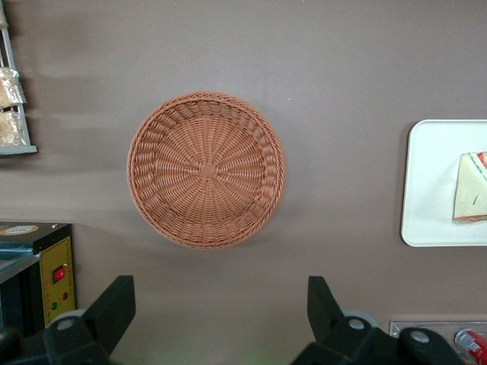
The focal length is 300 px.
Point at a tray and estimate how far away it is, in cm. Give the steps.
Location: (438, 142)
Endpoints: (444, 120), (444, 245)
Apparent span = 245 − 120 = 125 px
Real span ≈ 26.5 cm
Depth = focal length × real span ÷ apparent span = 300 × 26.5 ÷ 125 = 63.6 cm
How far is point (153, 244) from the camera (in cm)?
62.2
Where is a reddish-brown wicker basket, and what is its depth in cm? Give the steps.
Location: (207, 175)
Endpoints: (193, 93), (219, 247)
Apparent span = √((219 − 193)² + (247 − 93)²) = 156 px
Real span ≈ 29.0 cm
Depth = focal length × real span ÷ apparent span = 300 × 29.0 ÷ 156 = 55.8 cm
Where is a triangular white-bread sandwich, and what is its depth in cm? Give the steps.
Location: (470, 197)
Endpoints: (470, 153), (470, 222)
Apparent span = 222 − 153 = 69 px
Real span ≈ 14.0 cm
Depth = focal length × real span ÷ apparent span = 300 × 14.0 ÷ 69 = 60.9 cm
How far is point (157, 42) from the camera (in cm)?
55.9
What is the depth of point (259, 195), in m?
0.59
